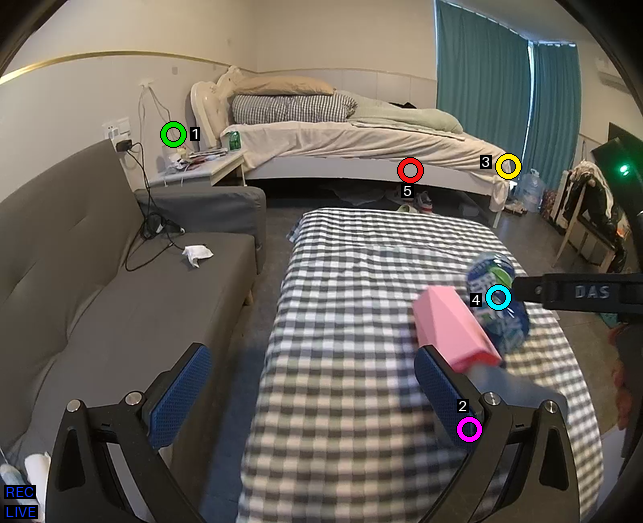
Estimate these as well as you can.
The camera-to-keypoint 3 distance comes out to 45.4 in.
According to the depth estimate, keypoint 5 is 52.0 in from the camera.
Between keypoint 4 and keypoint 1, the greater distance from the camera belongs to keypoint 1.
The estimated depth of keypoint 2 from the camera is 2.2 in.
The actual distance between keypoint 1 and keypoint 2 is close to 61.0 in.
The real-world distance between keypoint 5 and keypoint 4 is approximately 54.2 in.
